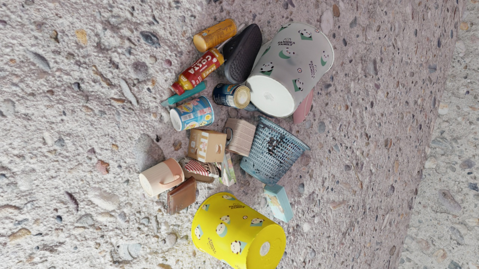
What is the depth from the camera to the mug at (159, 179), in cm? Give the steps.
Edge pixels: (141, 186), (181, 167)
Actual span across the view ~ 12.9 cm
Apparent span = sqrt((181 - 141)**2 + (186 - 167)**2) = 44 px
Focal length ~ 340 px
Depth = focal length * actual span / apparent span = 340 * 12.9 / 44 = 99.7 cm
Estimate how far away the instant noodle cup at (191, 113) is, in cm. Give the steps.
Edge pixels: (172, 124), (212, 107)
Actual span across the view ~ 13.2 cm
Apparent span = sqrt((212 - 172)**2 + (124 - 107)**2) = 43 px
Depth = focal length * actual span / apparent span = 340 * 13.2 / 43 = 104.4 cm
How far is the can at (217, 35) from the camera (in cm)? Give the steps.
Edge pixels: (194, 45), (236, 24)
Actual span across the view ~ 14.5 cm
Apparent span = sqrt((236 - 194)**2 + (45 - 24)**2) = 47 px
Depth = focal length * actual span / apparent span = 340 * 14.5 / 47 = 104.9 cm
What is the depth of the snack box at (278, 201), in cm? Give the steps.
Edge pixels: (273, 185), (287, 222)
Actual span across the view ~ 16.5 cm
Apparent span = sqrt((287 - 273)**2 + (222 - 185)**2) = 40 px
Depth = focal length * actual span / apparent span = 340 * 16.5 / 40 = 140.2 cm
